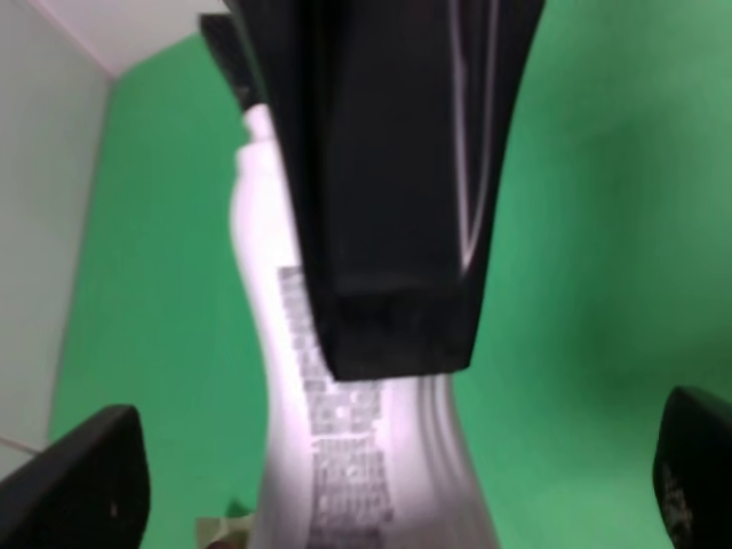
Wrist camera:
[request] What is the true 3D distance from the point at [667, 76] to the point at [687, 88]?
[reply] Approx. 1.3 centimeters
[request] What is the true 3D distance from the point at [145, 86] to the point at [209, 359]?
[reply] Approx. 34.0 centimeters
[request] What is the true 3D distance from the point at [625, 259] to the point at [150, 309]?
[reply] Approx. 39.0 centimeters
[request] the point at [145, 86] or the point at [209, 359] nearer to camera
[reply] The point at [209, 359]
